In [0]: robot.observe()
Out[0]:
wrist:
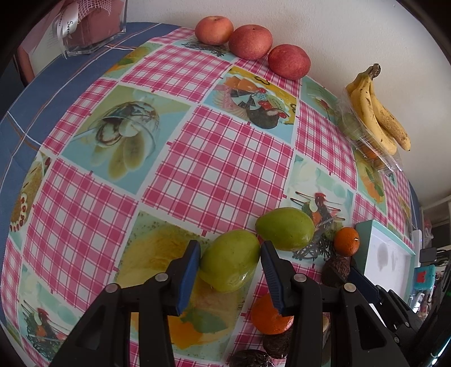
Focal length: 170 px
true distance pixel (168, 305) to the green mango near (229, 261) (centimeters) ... 5.2
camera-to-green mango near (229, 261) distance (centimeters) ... 10.5
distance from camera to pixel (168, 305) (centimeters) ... 6.1
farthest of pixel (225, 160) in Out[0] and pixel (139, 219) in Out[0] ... pixel (225, 160) in Out[0]
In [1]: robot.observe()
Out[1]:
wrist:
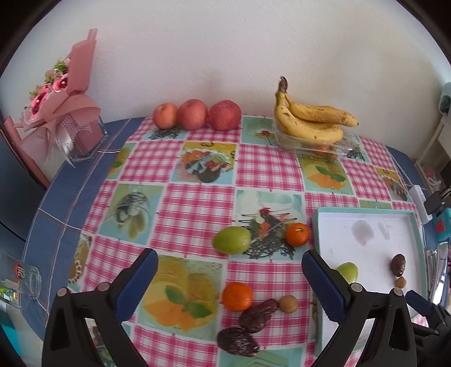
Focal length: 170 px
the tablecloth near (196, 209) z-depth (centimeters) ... 27.3
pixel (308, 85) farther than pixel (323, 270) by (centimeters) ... 25.0
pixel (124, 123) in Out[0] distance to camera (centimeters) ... 14.3
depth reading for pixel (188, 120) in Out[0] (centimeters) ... 16.2
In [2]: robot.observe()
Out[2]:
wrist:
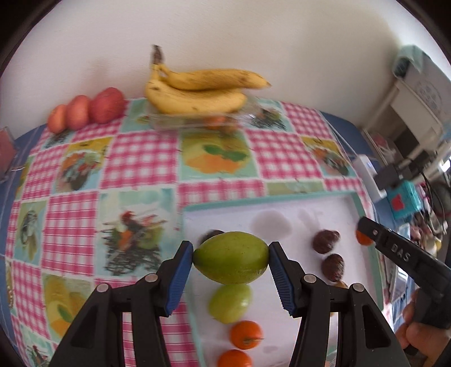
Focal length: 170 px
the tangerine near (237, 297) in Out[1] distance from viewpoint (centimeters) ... 17.6
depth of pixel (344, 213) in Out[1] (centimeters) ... 24.4
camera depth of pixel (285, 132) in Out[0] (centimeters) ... 19.1
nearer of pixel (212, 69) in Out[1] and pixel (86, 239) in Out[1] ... pixel (86, 239) in Out[1]
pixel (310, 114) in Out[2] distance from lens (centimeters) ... 37.9
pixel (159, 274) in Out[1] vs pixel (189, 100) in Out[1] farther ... pixel (189, 100) in Out[1]
